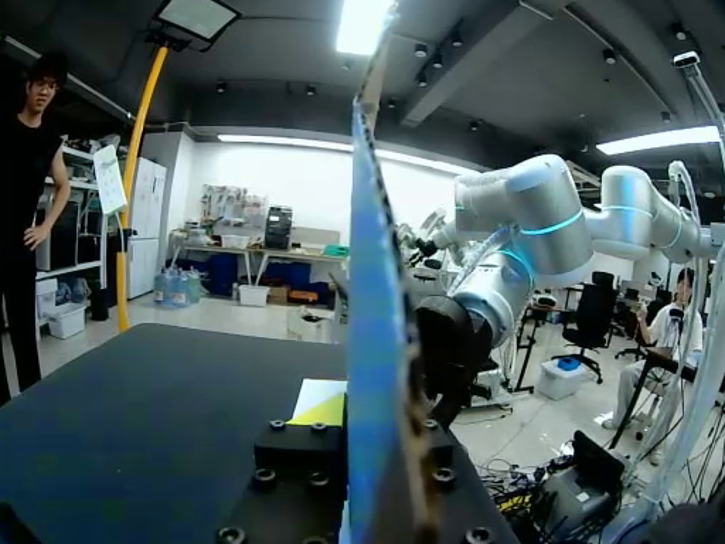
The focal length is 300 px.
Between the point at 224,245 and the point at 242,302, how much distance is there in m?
0.96

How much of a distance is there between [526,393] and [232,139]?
5.33 meters

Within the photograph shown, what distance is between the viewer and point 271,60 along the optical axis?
3061 mm

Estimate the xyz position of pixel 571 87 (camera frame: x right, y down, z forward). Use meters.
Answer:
(2.529, -2.275, 2.428)

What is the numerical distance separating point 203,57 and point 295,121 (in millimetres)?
1796

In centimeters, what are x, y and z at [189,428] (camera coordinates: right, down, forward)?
(-22.5, 20.1, 30.0)

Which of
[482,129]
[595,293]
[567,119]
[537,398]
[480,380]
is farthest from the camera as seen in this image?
[482,129]

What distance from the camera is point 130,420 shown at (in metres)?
0.27

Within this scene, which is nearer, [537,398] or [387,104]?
[537,398]

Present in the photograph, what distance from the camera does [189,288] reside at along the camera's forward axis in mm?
3264

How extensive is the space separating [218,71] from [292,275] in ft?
10.90

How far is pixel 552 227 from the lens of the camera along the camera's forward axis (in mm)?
343

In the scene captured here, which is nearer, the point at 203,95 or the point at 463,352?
the point at 463,352

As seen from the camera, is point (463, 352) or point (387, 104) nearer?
point (463, 352)

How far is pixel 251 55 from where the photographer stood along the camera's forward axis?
114.53 inches

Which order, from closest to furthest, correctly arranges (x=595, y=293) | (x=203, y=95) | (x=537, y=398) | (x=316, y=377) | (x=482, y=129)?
1. (x=316, y=377)
2. (x=537, y=398)
3. (x=595, y=293)
4. (x=203, y=95)
5. (x=482, y=129)

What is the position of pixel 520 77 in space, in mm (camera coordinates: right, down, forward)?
(1903, -2369, 2665)

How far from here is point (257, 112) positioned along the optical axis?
4.01m

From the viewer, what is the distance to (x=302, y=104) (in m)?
4.11

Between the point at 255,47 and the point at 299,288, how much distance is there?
3.44 meters

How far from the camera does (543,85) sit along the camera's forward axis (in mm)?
2659

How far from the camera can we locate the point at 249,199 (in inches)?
177.78

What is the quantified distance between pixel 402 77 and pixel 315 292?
3308mm
